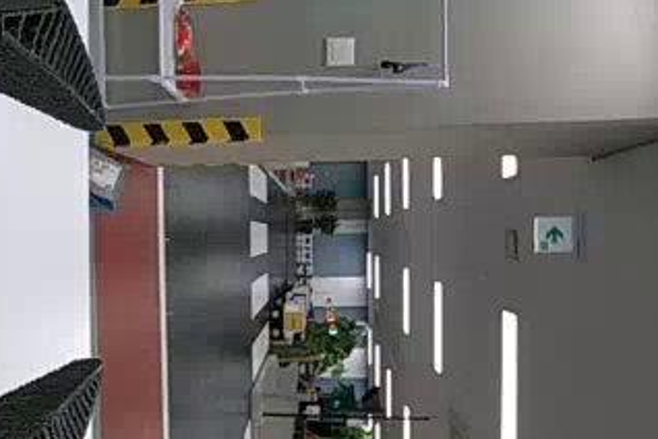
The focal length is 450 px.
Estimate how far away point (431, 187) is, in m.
6.79
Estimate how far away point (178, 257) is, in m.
3.55
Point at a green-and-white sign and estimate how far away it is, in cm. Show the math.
Position in the image: (555, 237)
Edge pixels: (534, 235), (572, 235)
Span in the image = 572 - 534 = 38 px
Actual span: about 22.3 cm
Distance from the camera = focal length * actual span / span in the image = 450 * 22.3 / 38 = 264.1 cm
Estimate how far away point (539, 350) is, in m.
3.38
